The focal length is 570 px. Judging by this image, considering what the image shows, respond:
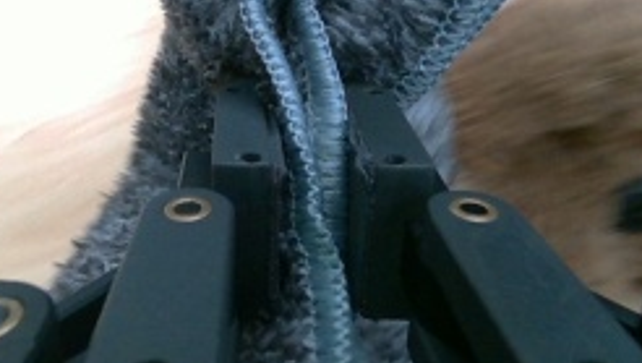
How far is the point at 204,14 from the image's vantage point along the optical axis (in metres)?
0.11

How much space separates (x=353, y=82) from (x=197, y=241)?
0.06m

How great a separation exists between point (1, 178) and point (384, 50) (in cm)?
22.7

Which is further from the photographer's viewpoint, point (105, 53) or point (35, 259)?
point (105, 53)

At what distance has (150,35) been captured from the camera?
0.34 meters

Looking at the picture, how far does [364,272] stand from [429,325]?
0.01m

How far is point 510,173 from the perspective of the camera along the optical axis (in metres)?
0.23

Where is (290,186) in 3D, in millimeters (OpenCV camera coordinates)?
(-5, 1, 95)

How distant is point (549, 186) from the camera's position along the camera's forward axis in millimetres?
228

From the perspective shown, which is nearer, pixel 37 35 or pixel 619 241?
pixel 619 241

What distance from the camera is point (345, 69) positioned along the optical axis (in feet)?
0.38

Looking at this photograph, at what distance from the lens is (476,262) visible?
0.226 ft

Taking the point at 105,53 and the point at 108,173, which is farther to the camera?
the point at 105,53

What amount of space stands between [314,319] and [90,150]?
233mm

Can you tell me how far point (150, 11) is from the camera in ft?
1.18

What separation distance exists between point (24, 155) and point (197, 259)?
25.0 centimetres

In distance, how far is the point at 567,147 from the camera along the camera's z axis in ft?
0.72

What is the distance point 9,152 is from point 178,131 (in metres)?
0.20

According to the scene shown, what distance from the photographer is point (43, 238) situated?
0.25 meters

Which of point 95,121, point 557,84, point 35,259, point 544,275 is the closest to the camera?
point 544,275

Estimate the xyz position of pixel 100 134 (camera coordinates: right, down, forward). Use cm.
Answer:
(-11.8, -2.5, 29.2)

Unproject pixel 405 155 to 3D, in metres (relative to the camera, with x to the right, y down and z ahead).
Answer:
(0.012, -0.004, 0.085)

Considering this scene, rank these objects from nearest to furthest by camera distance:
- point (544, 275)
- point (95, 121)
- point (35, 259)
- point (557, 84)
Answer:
point (544, 275), point (557, 84), point (35, 259), point (95, 121)
